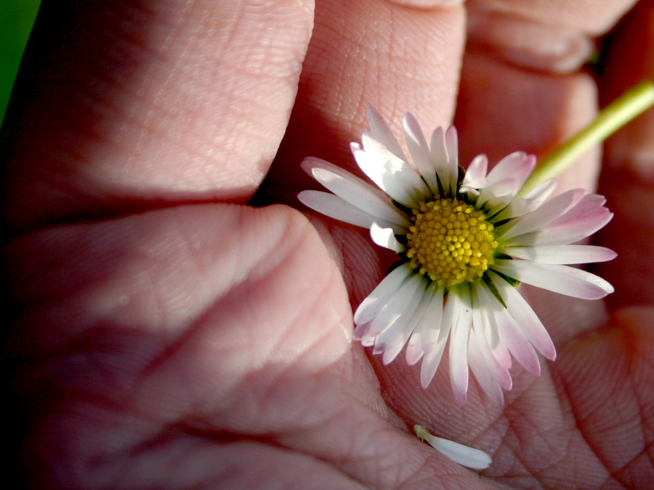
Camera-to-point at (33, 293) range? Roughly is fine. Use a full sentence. From the viewpoint of this photo, the point at (33, 293) is 6 centimeters away.
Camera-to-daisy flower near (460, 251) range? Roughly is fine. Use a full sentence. From the viewpoint of this photo, the daisy flower near (460, 251) is 8 centimeters away.
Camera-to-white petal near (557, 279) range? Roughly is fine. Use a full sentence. From the viewpoint of this photo, the white petal near (557, 279) is 8 centimeters away.
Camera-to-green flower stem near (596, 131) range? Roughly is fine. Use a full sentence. From the viewpoint of this photo, the green flower stem near (596, 131) is 8 centimeters away.
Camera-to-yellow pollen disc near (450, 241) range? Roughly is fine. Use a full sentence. From the viewpoint of this photo, the yellow pollen disc near (450, 241) is 8 centimeters away.
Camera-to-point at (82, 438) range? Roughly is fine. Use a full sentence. From the viewpoint of this photo, the point at (82, 438) is 6 centimeters away.
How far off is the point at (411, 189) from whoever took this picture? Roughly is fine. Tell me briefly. The point at (411, 189) is at a depth of 8 centimeters.
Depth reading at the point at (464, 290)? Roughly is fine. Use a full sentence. The point at (464, 290) appears at a camera distance of 8 centimeters.
